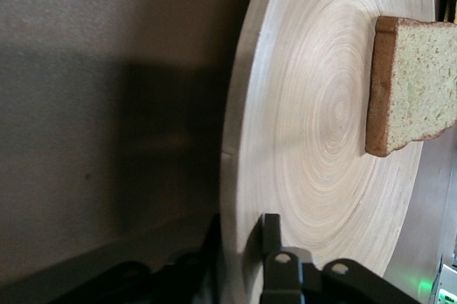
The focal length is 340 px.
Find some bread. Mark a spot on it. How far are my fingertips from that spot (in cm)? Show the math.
Where the fingertips would meet: at (246, 233), depth ≈ 16.4 cm
Bread: at (423, 58), depth ≈ 29.1 cm
Ahead = object depth − fingertip depth = 29.1 − 16.4 = 12.7 cm
Right of the fingertips ≈ 14.5 cm
Down from the fingertips ≈ -10.3 cm
Distance = √(ahead² + right² + down²) = √(12.7² + 14.5² + (-10.3)²) = 21.9 cm
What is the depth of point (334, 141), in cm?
24.4
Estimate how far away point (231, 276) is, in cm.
12.2
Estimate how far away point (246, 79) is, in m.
0.11
